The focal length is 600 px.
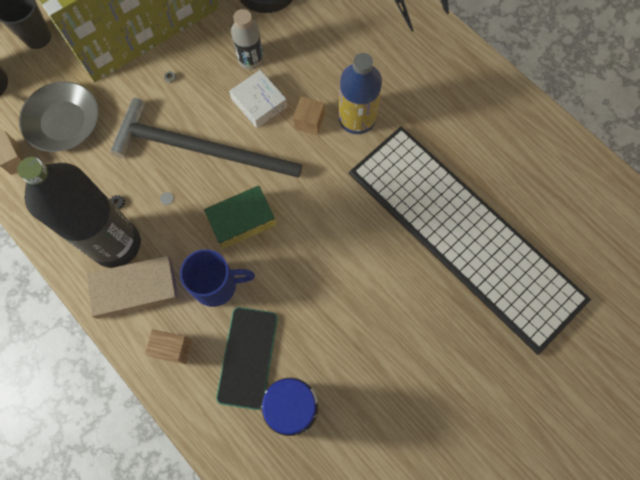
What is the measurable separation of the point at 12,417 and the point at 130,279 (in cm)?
81.3

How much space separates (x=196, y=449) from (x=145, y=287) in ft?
0.88

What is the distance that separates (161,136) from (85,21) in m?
0.22

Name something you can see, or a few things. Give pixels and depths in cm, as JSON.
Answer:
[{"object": "box", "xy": [132, 287], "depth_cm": 97.7}, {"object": "cube", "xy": [309, 115], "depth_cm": 104.9}]

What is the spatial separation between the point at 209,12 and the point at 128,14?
177 millimetres

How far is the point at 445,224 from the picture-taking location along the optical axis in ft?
3.33

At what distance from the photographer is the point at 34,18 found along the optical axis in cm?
107.4

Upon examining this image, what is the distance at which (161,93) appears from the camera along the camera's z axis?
1114mm

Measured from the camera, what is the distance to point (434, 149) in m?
1.07

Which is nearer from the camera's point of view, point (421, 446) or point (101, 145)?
point (421, 446)

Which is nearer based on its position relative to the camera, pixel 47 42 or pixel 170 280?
pixel 170 280

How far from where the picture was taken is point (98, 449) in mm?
1498

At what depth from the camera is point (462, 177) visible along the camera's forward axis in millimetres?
1059

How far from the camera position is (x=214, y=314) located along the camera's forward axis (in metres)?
0.99

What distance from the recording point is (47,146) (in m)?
1.06

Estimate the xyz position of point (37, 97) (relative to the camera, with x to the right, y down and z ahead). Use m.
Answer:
(-0.513, -0.259, 1.094)

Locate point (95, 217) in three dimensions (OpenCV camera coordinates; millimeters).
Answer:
(-313, -31, 839)

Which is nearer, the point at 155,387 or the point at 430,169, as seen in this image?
the point at 155,387
